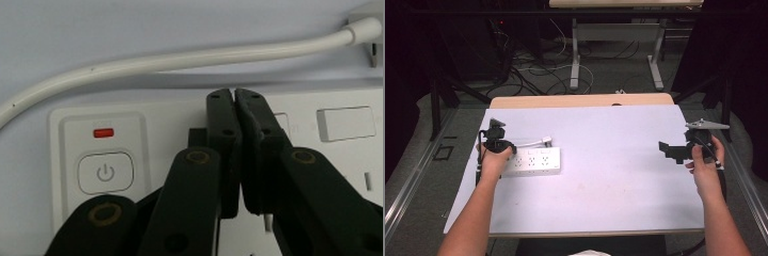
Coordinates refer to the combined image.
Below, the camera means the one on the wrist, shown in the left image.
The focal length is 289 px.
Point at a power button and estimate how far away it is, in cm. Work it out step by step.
Position in the image: (105, 173)
Edges: (79, 175), (133, 170)
Apparent size = sqrt((133 - 79)^2 + (175 - 170)^2) = 54 px
Actual size: about 1.8 cm
Distance from the camera = focal length * actual size / apparent size = 289 * 1.8 / 54 = 9.6 cm
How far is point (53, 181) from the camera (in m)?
0.097
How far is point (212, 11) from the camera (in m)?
0.148
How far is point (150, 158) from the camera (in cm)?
10.5
